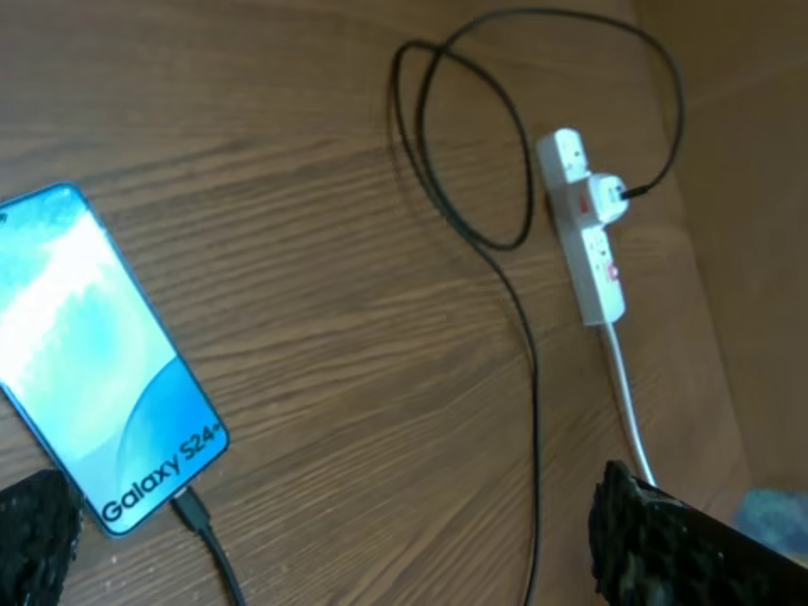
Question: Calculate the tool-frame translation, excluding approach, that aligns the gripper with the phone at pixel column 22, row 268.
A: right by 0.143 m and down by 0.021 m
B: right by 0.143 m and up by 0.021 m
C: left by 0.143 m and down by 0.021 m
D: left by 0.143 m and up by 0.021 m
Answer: C

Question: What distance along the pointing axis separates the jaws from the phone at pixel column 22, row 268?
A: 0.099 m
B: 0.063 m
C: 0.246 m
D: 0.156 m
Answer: D

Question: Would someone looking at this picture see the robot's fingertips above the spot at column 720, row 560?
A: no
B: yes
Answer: B

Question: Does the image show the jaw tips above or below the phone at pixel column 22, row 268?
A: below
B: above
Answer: A

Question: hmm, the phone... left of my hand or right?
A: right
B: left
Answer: B

